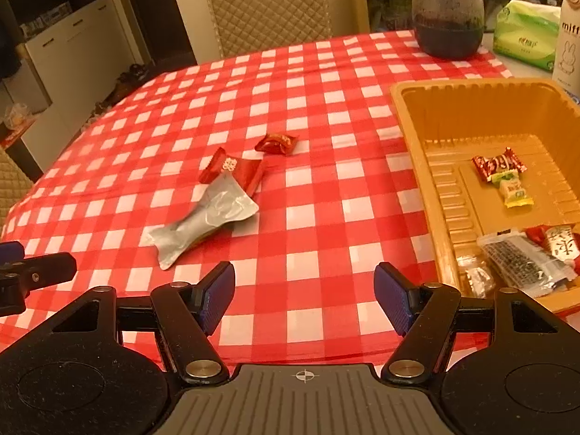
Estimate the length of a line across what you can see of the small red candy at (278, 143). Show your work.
Real size ≈ 4.3 cm
Opposite edges: (258, 142), (294, 145)
Size in pixels = sqrt((294 - 258)^2 + (145 - 142)^2) = 36 px
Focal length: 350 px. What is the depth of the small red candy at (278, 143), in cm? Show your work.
Distance from the camera = focal length * real size / size in pixels = 350 * 4.3 / 36 = 41.8 cm
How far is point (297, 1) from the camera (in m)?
1.098
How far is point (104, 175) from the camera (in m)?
0.450
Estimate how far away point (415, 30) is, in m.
0.538
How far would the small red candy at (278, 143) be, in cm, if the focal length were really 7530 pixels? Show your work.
Distance from the camera = focal length * real size / size in pixels = 7530 * 4.3 / 36 = 899.4 cm
